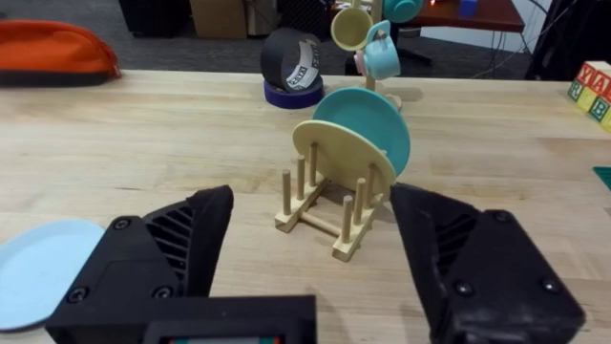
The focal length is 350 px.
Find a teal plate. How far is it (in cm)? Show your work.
Pixel: (355, 108)
Edge pixels: (328, 94), (409, 149)
Apparent size = sqrt((409 - 328)^2 + (149 - 94)^2) = 98 px
Real size: about 10.0 cm
Distance from the camera = focal length * real size / apparent size = 350 * 10.0 / 98 = 35.7 cm
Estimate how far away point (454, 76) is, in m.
2.450
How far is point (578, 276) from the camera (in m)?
0.322
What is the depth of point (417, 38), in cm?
301.7
